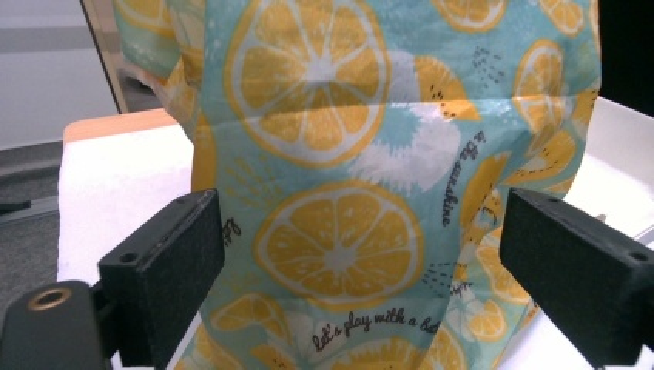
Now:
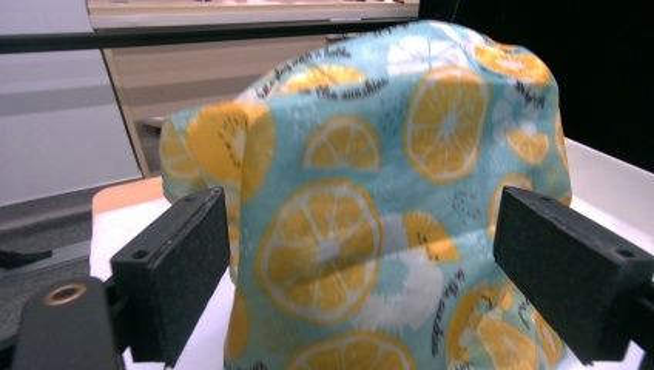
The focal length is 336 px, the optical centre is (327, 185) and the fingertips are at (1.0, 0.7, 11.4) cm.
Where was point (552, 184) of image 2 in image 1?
[583, 67]
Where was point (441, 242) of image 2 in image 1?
[459, 102]
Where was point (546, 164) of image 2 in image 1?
[580, 38]
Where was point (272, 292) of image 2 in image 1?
[246, 117]
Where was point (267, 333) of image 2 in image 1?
[239, 177]
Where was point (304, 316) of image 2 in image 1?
[288, 155]
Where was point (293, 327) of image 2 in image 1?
[273, 168]
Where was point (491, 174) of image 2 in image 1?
[520, 35]
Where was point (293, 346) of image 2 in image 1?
[273, 195]
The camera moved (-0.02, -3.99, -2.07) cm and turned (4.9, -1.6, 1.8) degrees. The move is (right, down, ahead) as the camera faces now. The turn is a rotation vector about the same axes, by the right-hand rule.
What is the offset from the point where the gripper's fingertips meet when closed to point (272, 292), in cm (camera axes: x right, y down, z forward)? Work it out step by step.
Match in image 1: (246, 117)
Lens distortion: small
Without the rotation = (246, 117) rotated by (-4.9, 1.6, -1.8) degrees = (255, 149)
Disparity in y = 149 - 292 = -143 px
Pixels from centre = 149 - 185 = -36 px
Depth = (focal length * move down - pixels from centre * move ahead) / disparity = (336 * (-3.99) - (-36) * (-2.07)) / (-143) = (-1340.64 - 74.52) / (-143) = -1415.16 / (-143) = 9.9 cm
Right of the camera = (x - centre x) * depth / focal length = (272 - 327) * 9.9 / 336 = -1.6 cm
Down from the camera = (y - centre y) * depth / focal length = (292 - 185) * 9.9 / 336 = 3.2 cm
Offset = (right, down, depth) - fingertips = (-1.6, 3.2, 9.9) - (1.0, 0.7, 11.4) = (-2.6, 2.5, -1.5) cm
If I closed now, would that point be between the fingertips? no
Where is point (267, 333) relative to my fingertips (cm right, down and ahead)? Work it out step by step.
Match in image 1: (239, 177)
Lens distortion: small
Without the rotation = (239, 177) rotated by (-4.9, 1.6, -1.8) degrees = (249, 208)
Disparity in y = 208 - 333 = -125 px
Pixels from centre = 208 - 185 = 23 px
Depth = (focal length * move down - pixels from centre * move ahead) / disparity = (336 * (-3.99) - 23 * (-2.07)) / (-125) = (-1340.64 - (-47.61)) / (-125) = -1293.03 / (-125) = 10.3 cm
Right of the camera = (x - centre x) * depth / focal length = (267 - 327) * 10.3 / 336 = -1.8 cm
Down from the camera = (y - centre y) * depth / focal length = (333 - 185) * 10.3 / 336 = 4.5 cm
Offset = (right, down, depth) - fingertips = (-1.8, 4.5, 10.3) - (1.0, 0.7, 11.4) = (-2.8, 3.8, -1.1) cm
If I closed now, would that point be between the fingertips? no
